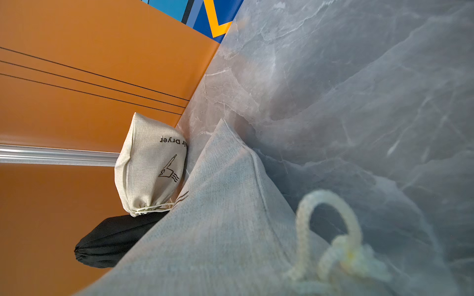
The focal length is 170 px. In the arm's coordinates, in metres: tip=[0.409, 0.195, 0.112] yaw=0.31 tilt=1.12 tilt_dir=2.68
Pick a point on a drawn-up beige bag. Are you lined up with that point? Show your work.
Drawn-up beige bag: pixel (150, 161)
Where the gripper would land if lowered straight down: (323, 219)
Offset right in the image ≈ -0.321 m
Offset up in the image ≈ 0.071 m
Image right, in the arm's axes = (cos(yaw), sin(yaw)) = (cos(0.31), sin(0.31)) = (0.952, 0.305)
Image up, in the arm's axes = (-sin(yaw), cos(yaw)) = (-0.305, 0.952)
Move = offset right × image right + offset up × image up = -0.321 × (0.952, 0.305) + 0.071 × (-0.305, 0.952) = (-0.327, -0.030) m
Target = tip + move = (0.409, 0.195) + (-0.327, -0.030) = (0.082, 0.165) m
Distance to move = √((-0.327)² + (-0.030)²) = 0.328 m
Lined up (within 0.02 m)? 0.328 ≥ 0.02, so no
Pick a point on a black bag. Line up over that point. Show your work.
Black bag: pixel (104, 246)
Where the gripper would land if lowered straight down: (323, 219)
Offset right in the image ≈ -0.369 m
Offset up in the image ≈ -0.091 m
Image right, in the arm's axes = (cos(yaw), sin(yaw)) = (cos(0.31), sin(0.31)) = (0.952, 0.305)
Image up, in the arm's axes = (-sin(yaw), cos(yaw)) = (-0.305, 0.952)
Move = offset right × image right + offset up × image up = -0.369 × (0.952, 0.305) + (-0.091) × (-0.305, 0.952) = (-0.324, -0.199) m
Target = tip + move = (0.409, 0.195) + (-0.324, -0.199) = (0.085, -0.004) m
Distance to move = √((-0.324)² + (-0.199)²) = 0.380 m
Lined up before moving (within 0.02 m)? 0.380 ≥ 0.02, so no
